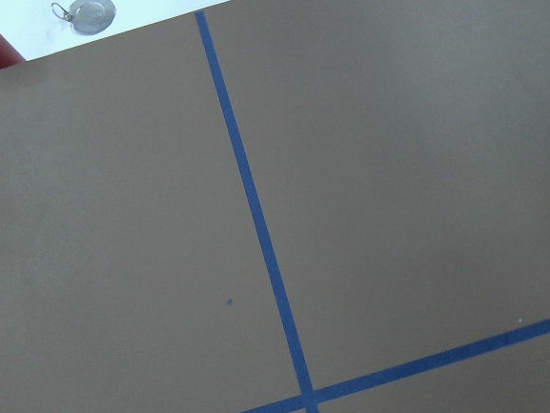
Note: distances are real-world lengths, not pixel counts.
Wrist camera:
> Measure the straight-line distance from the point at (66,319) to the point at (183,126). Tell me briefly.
Approximately 20.7cm.
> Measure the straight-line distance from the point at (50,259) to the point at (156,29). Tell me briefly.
Approximately 26.2cm.
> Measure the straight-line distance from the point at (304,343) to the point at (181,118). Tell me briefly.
Approximately 24.4cm.
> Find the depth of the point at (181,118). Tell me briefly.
44.0cm from the camera.
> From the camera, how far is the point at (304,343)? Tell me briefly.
The point at (304,343) sits about 36.7cm away.
